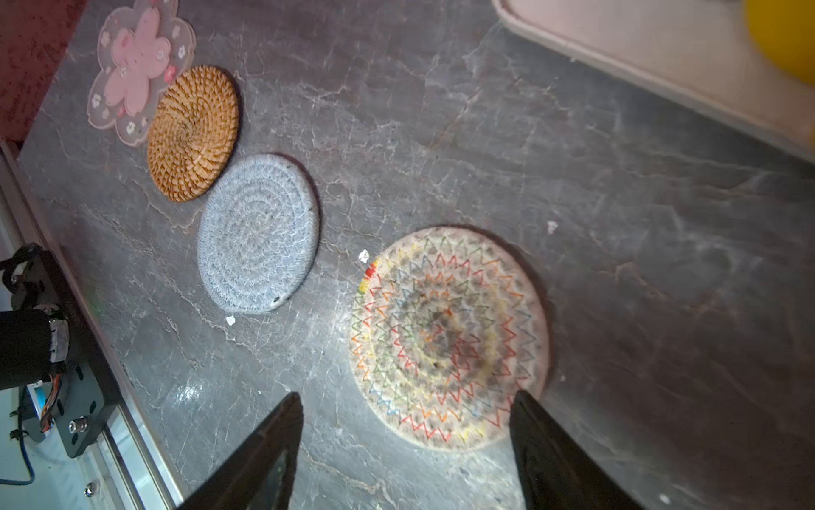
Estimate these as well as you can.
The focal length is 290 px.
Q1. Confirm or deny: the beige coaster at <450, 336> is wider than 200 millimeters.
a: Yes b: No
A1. b: No

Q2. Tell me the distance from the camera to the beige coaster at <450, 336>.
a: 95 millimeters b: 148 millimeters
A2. b: 148 millimeters

